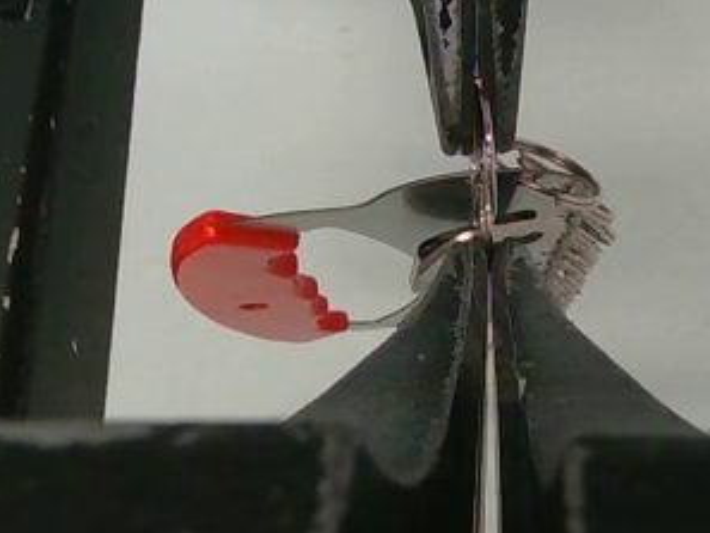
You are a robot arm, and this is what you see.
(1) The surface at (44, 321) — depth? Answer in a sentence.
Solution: From the lens, the surface at (44, 321) is about 417 mm away.
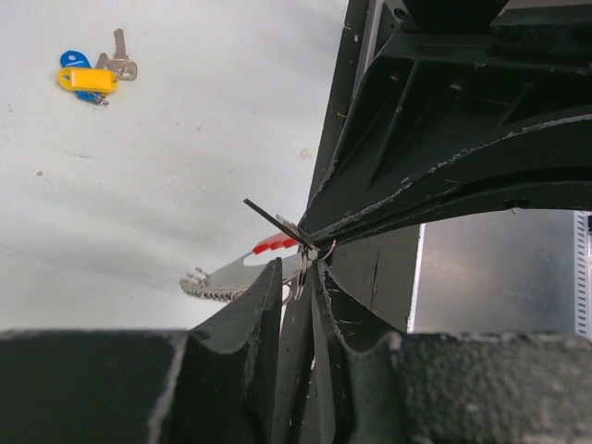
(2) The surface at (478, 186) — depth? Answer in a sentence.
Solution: From the lens, the surface at (478, 186) is about 119 mm away.
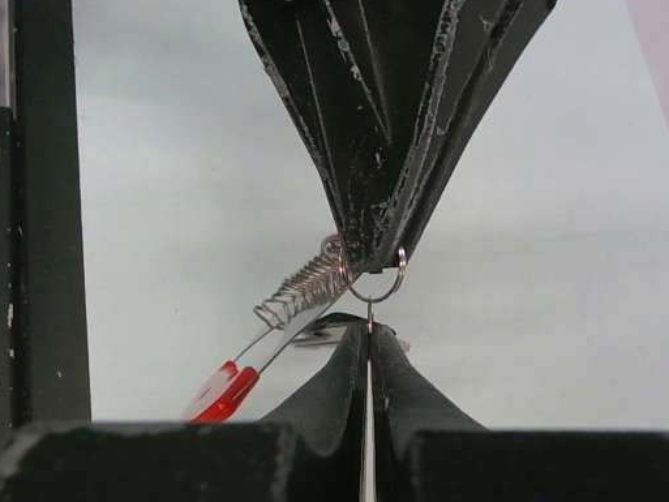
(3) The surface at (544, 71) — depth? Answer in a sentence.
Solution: From the lens, the surface at (544, 71) is about 601 mm away.
